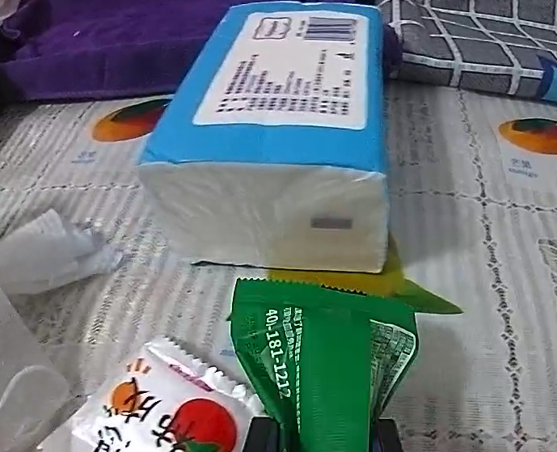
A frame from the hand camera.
depth margin the spot at x=183, y=52 over the spot at x=17, y=200:
4.5 cm
depth margin the spot at x=159, y=314 over the spot at x=274, y=405:
7.6 cm
depth margin the spot at x=62, y=73 over the spot at x=5, y=348:
16.1 cm
the spot at x=338, y=76 distance from lens:
20.2 cm
